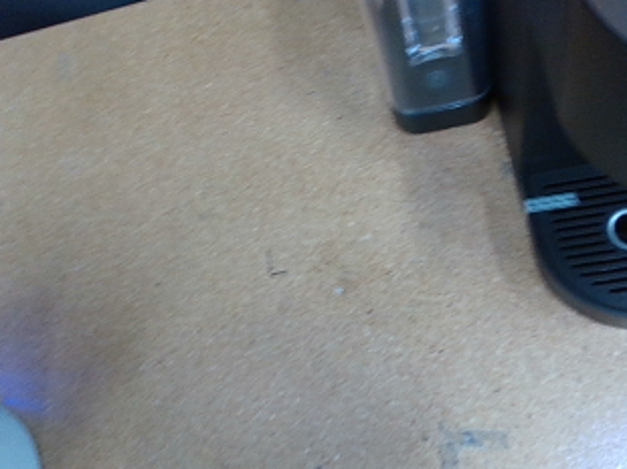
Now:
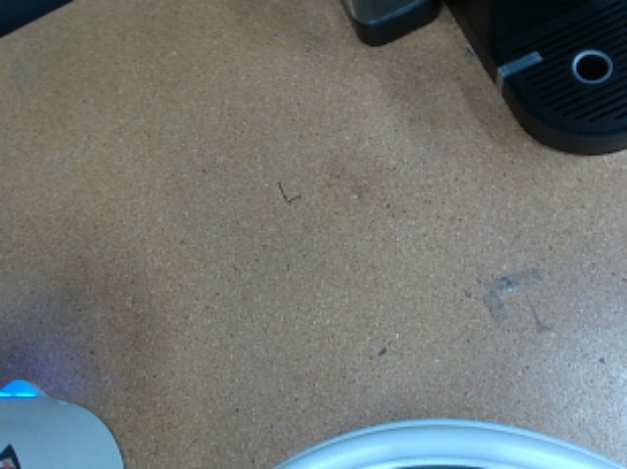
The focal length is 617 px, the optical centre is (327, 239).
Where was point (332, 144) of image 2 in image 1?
[334, 226]
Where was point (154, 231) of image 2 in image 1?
[136, 265]
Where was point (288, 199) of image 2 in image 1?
[272, 271]
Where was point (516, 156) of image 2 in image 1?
[521, 298]
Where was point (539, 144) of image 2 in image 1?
[551, 293]
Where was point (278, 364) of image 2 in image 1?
[209, 446]
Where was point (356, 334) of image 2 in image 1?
[297, 441]
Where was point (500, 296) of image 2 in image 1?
[458, 451]
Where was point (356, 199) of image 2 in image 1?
[340, 293]
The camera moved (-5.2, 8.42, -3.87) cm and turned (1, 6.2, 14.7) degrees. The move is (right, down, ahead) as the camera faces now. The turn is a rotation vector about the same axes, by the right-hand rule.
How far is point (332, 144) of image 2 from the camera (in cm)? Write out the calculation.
Match in image 1: (334, 226)
Lens distortion: small
With the camera's turn undone = (334, 226) rotated by (-1, -6.2, -14.7) degrees = (266, 244)
Disparity in y = 244 - 144 = 100 px
Pixels from centre = 244 - 239 = 5 px
Depth = (focal length * move down - pixels from centre * move ahead) / disparity = (617 * 8.42 - 5 * (-3.87)) / 100 = (5195.14 - (-19.35)) / 100 = 5214.49 / 100 = 52.1 cm
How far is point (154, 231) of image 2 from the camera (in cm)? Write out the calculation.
Match in image 1: (136, 265)
Lens distortion: small
With the camera's turn undone = (136, 265) rotated by (-1, -6.2, -14.7) degrees = (75, 335)
Disparity in y = 335 - 231 = 104 px
Pixels from centre = 335 - 239 = 96 px
Depth = (focal length * move down - pixels from centre * move ahead) / disparity = (617 * 8.42 - 96 * (-3.87)) / 104 = (5195.14 - (-371.52)) / 104 = 5566.66 / 104 = 53.5 cm
